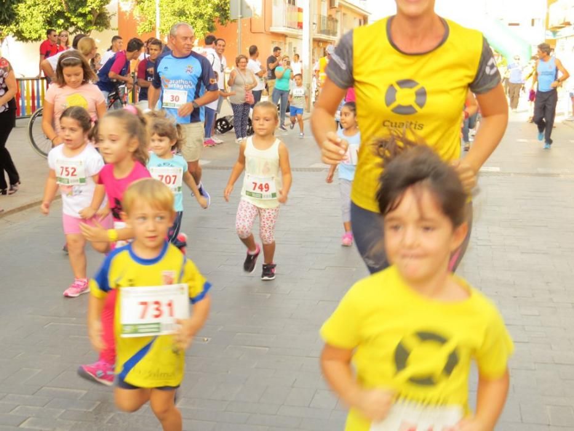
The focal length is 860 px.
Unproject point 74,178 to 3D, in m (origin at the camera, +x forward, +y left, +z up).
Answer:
(6.23, 1.54, 0.26)

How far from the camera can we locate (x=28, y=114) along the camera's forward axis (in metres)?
20.2

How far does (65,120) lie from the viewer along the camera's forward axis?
20.3 feet

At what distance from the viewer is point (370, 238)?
3.42m

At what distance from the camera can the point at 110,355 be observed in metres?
4.55

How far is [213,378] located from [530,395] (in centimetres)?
173

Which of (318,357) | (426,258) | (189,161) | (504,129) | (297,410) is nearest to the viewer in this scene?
(426,258)

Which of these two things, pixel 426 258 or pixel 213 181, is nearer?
pixel 426 258

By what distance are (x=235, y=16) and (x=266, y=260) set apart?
14256 millimetres

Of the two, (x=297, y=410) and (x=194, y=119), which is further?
(x=194, y=119)

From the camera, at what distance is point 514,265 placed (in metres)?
7.55

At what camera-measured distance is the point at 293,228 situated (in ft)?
30.1

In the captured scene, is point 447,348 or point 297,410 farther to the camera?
point 297,410

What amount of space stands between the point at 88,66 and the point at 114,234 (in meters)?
4.16

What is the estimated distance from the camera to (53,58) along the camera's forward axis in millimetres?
12617

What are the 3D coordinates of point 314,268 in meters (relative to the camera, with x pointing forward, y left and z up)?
(7.42, -0.23, -0.45)

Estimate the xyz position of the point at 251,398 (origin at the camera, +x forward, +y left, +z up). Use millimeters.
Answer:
(4559, 189, -965)

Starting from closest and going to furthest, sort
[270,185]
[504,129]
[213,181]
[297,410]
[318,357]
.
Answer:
[504,129]
[297,410]
[318,357]
[270,185]
[213,181]

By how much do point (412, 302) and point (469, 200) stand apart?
43cm

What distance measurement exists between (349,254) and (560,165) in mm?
7998

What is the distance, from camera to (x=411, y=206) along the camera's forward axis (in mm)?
2211

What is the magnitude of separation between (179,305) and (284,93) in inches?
706

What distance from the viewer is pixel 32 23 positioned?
39.4m
